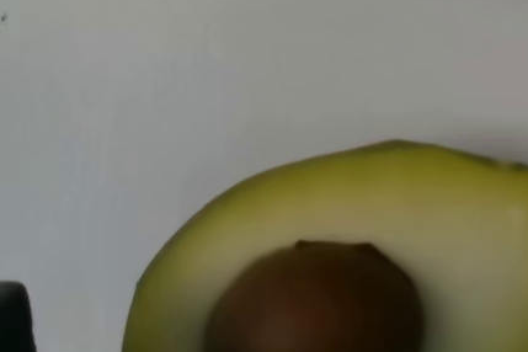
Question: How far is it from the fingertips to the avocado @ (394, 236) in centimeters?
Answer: 2.0 centimetres.

